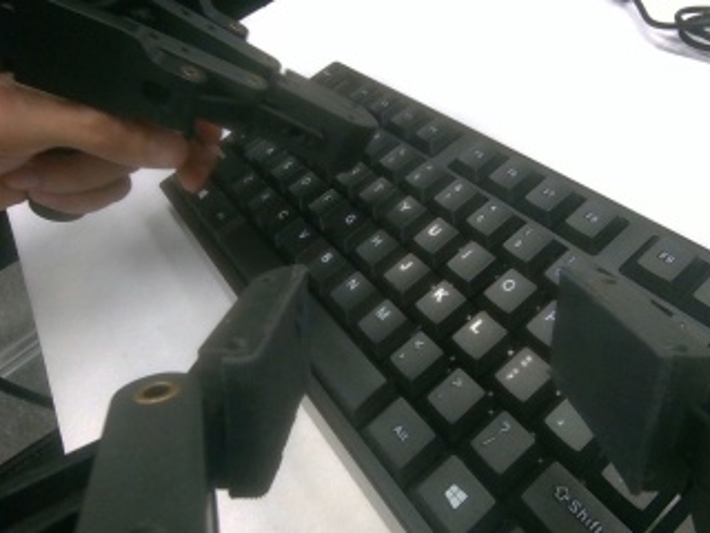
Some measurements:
If you stretched a string from pixel x=593, y=85 straight to pixel x=227, y=207, how long would it be? No need to be exact. Tell me briefly. -> I'd say 20 cm.
Determine the distance from pixel x=216, y=174 to pixel x=629, y=218. No need to be exact. Tell me briefly. -> That's roughly 20 cm.
how far is it pixel x=322, y=438 to pixel x=520, y=391
No need to be exact. Tell me briefly. -> About 7 cm.
Depth estimate for pixel x=378, y=449, please. No need to be exact. Tell me briefly. -> Roughly 14 cm.
Could you estimate how far pixel x=520, y=391 is from the camera? No need to be exact. Tell me briefly. -> The camera is 14 cm from pixel x=520, y=391.
